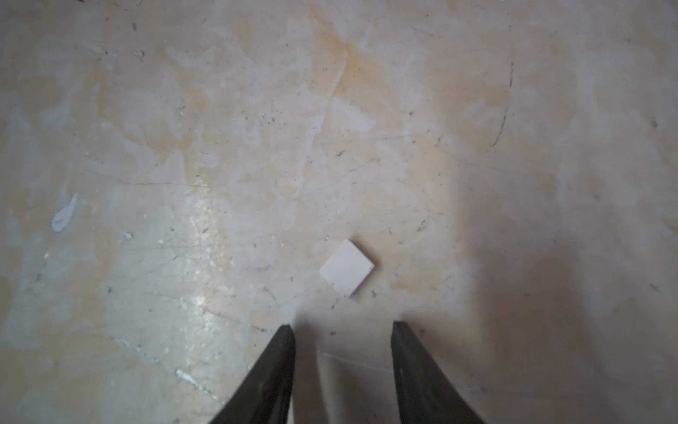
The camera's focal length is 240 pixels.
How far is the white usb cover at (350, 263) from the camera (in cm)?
9.8
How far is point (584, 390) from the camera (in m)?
0.10
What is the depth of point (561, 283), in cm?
10.4
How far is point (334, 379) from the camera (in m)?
0.10
